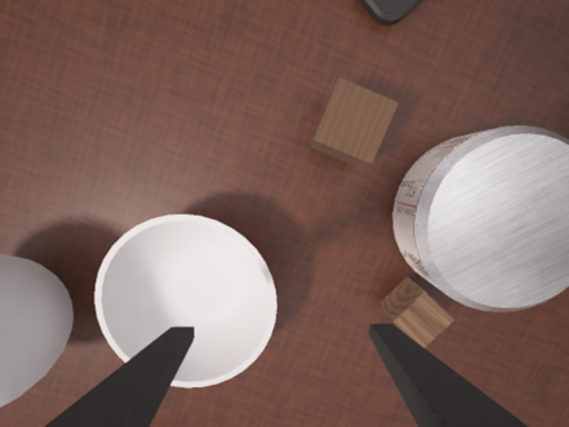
### Fingertips to the can, what's the distance, in metres?
0.101

### Does the end effector have to travel left to line up with point [42, 129]?
yep

### Distance the end effector must still advance to draw even with the block near [416, 313], in metres?
0.037

### How far to the side of the end effector does the bowl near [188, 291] lie, in metres?
left 0.053

